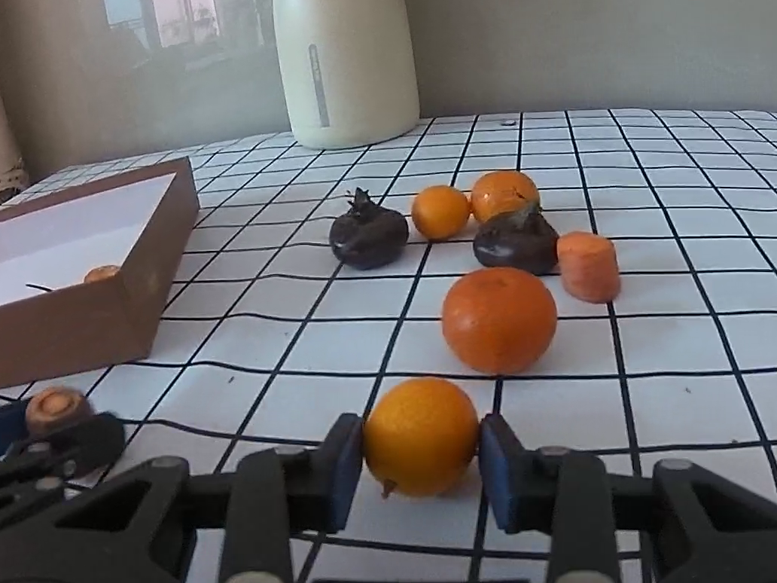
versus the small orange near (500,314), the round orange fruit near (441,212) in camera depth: farther
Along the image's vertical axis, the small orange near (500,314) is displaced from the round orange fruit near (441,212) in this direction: down.
